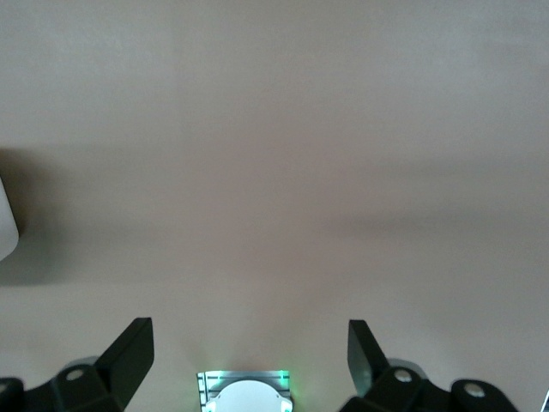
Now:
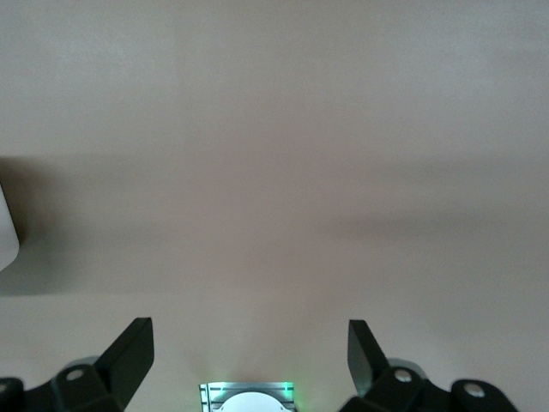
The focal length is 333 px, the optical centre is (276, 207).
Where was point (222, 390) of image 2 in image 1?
[219, 378]
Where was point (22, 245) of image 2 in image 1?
[22, 236]
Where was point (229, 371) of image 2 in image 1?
[226, 360]
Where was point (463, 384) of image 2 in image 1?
on the gripper
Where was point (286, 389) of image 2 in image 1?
[281, 377]
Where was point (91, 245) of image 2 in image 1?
[90, 236]
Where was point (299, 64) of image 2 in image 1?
[295, 57]
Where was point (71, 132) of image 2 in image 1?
[70, 124]
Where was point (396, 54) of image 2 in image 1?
[389, 48]
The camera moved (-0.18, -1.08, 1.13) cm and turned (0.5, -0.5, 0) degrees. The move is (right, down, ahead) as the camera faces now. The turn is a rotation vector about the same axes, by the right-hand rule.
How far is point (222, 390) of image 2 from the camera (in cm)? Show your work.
Match in image 1: (219, 378)
Lens distortion: small
With the camera's turn undone = (219, 378) rotated by (-0.5, 0.5, 0) degrees = (222, 381)
Shift in y = 381 − 390 = -9 px, too small to triangulate
Depth by eye ≈ 68.9 cm
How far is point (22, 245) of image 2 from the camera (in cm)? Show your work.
Match in image 1: (22, 236)
Lens distortion: small
With the camera's turn undone = (22, 236) rotated by (-0.5, 0.5, 0) degrees = (26, 239)
Shift in y = 239 − 245 = -6 px, too small to triangulate
Depth by eye ≈ 58.3 cm
